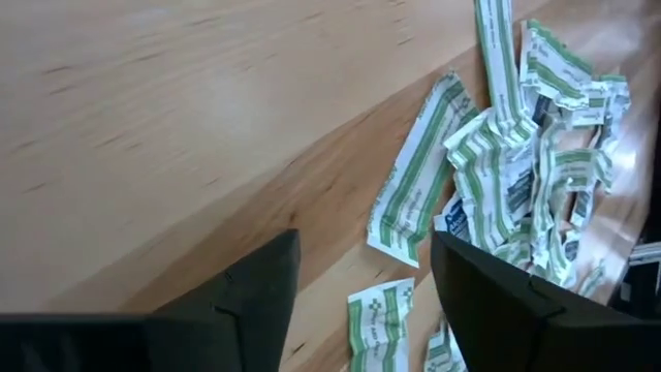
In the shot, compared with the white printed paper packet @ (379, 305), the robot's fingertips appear higher.
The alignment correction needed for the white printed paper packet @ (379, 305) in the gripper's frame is 0.9 centimetres to the right and 3.4 centimetres down.
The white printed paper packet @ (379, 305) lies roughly 3.8 centimetres from the fingertips.
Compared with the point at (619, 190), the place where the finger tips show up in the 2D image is lower.
